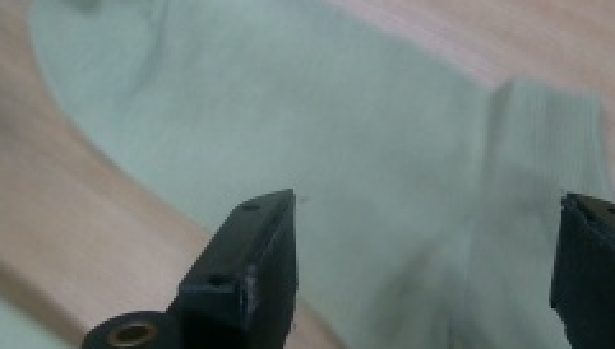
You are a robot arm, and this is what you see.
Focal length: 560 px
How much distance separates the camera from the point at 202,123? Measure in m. Approx. 0.169m
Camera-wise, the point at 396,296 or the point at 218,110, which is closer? The point at 396,296
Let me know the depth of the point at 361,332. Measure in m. Approx. 0.139m
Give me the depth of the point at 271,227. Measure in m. Approx. 0.088m
